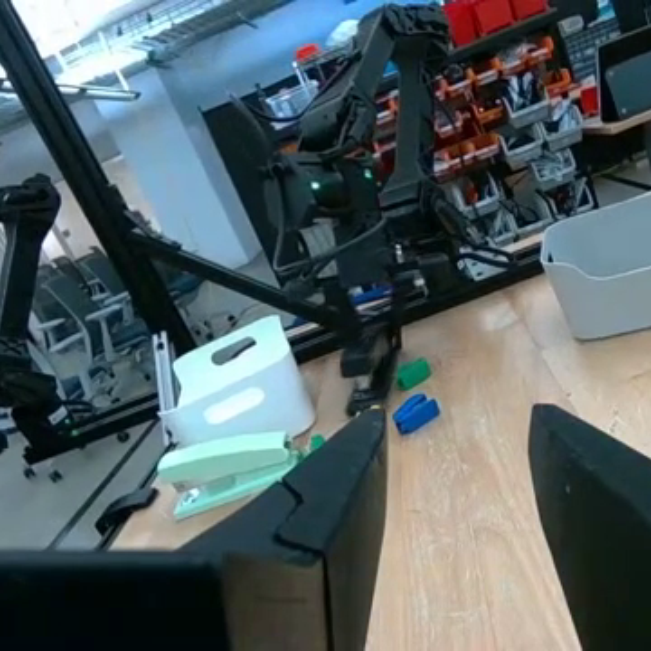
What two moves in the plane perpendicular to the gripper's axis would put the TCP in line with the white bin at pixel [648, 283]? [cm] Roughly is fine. right by 19 cm, down by 8 cm
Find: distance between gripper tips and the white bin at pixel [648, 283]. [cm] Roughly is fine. 42 cm
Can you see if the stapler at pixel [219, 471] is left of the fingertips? yes
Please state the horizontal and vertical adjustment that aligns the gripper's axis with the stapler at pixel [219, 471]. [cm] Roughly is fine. left by 17 cm, down by 23 cm
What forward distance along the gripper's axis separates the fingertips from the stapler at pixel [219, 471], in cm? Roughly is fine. 33 cm
